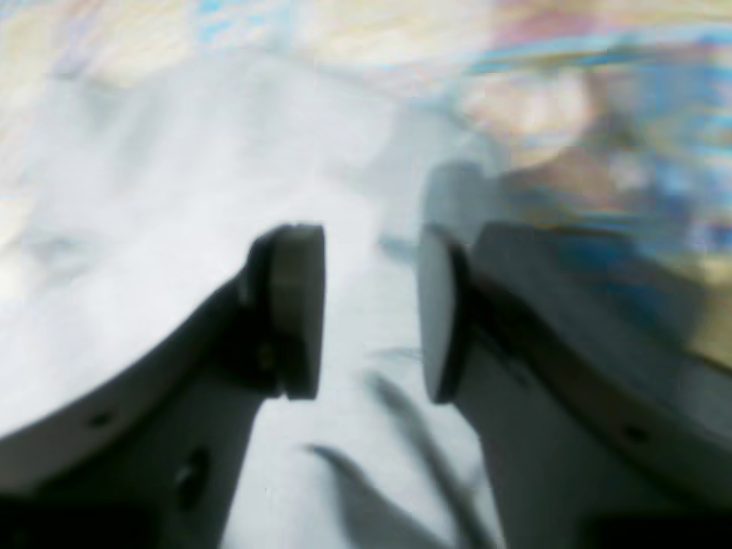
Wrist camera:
depth of the surface at x=191, y=306: 28 cm
the surface at x=136, y=48 camera distance: 32 cm
the surface at x=208, y=140 distance to camera: 28 cm
depth of the surface at x=344, y=203: 23 cm
the surface at x=150, y=287 camera depth: 30 cm
estimated depth of the surface at x=463, y=446: 20 cm
